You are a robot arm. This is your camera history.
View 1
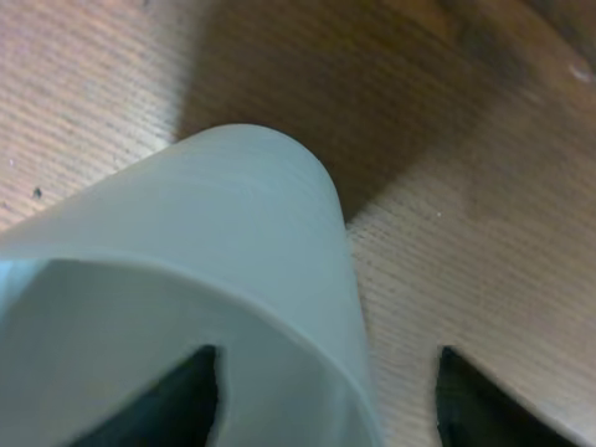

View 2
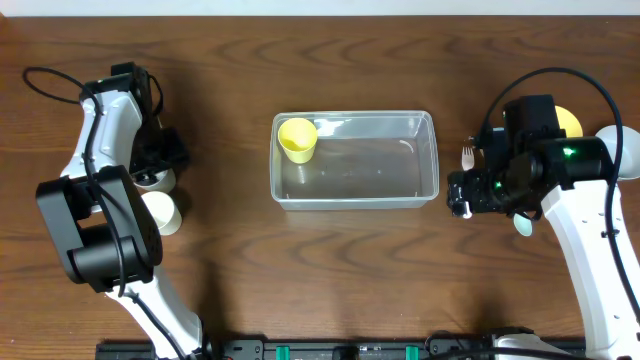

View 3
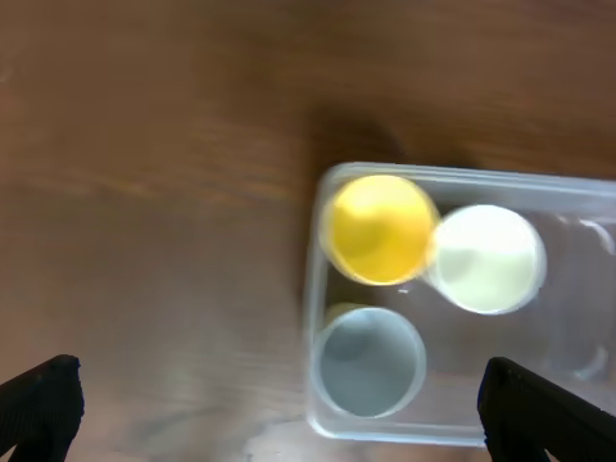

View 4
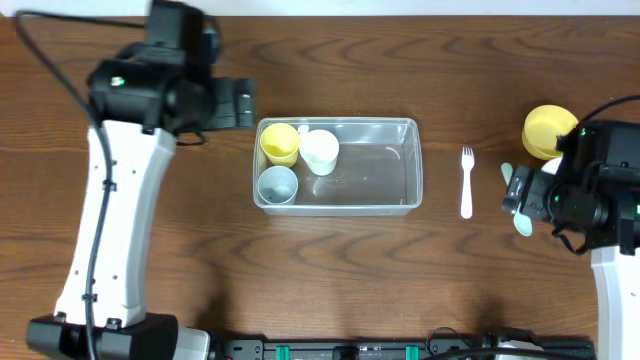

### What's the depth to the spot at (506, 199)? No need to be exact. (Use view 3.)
0.34 m.

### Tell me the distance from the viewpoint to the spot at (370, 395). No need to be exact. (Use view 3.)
0.32 m.

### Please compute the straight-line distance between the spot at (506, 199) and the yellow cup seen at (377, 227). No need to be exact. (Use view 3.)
0.12 m.

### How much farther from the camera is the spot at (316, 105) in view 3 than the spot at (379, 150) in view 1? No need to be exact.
0.25 m.

